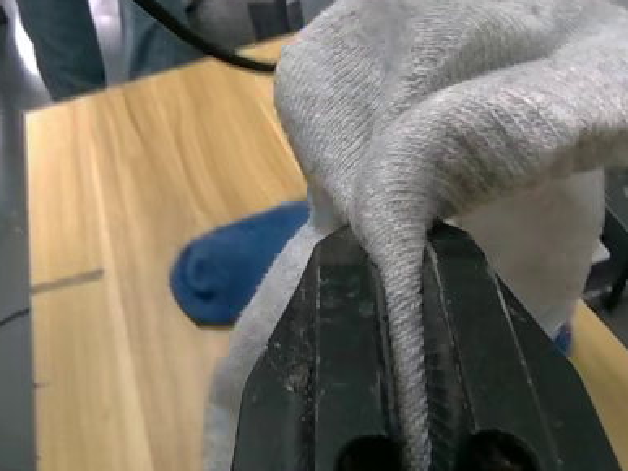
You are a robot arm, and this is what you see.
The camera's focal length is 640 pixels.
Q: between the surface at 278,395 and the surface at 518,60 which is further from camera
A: surface at 518,60
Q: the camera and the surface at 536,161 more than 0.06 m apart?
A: Yep
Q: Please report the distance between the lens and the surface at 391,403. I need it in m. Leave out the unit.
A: 0.063
